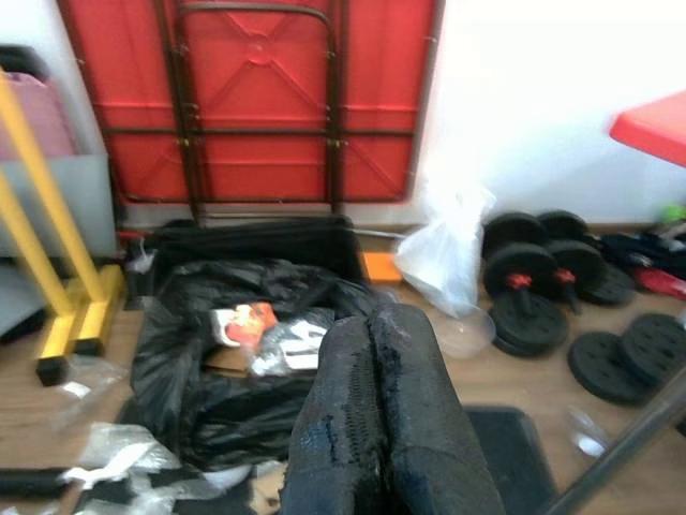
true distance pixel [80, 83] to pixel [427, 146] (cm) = 90.7
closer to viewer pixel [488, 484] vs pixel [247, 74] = pixel [488, 484]
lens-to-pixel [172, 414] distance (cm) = 75.6
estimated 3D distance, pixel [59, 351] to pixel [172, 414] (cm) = 45.9
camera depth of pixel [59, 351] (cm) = 102.0
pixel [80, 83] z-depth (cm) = 103.2
